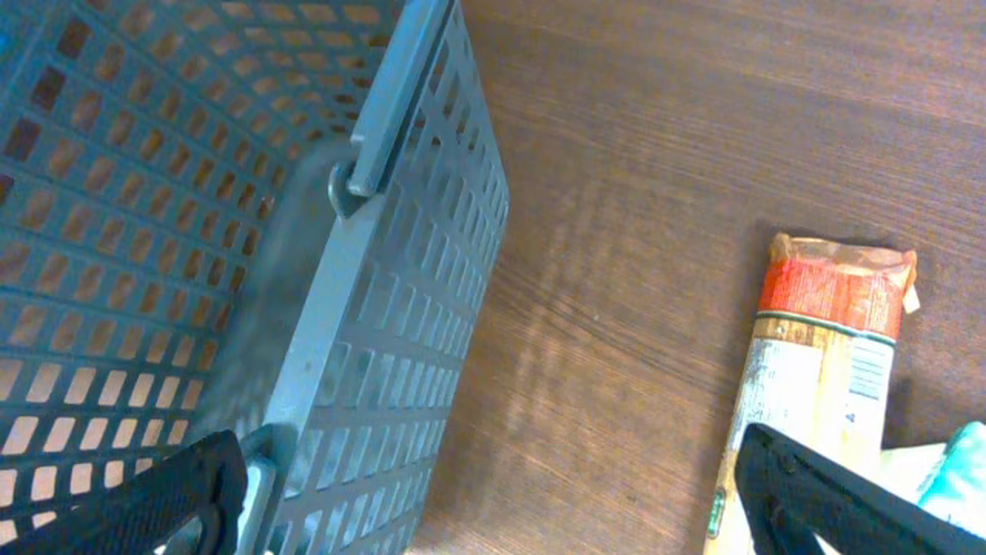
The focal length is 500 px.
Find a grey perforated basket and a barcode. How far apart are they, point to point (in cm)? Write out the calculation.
Grey perforated basket: at (217, 307), depth ≈ 44.8 cm
Barcode: at (871, 361), depth ≈ 32.9 cm
Gap in the image plane ≈ 50.1 cm
Depth gap = 44.8 - 32.9 = 11.9 cm
Distance = √(gap in the image plane² + depth gap²) = √(50.1² + 11.9²) = 51.5 cm
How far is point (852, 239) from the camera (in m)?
0.380
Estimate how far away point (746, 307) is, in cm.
38.7
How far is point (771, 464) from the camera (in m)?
0.084
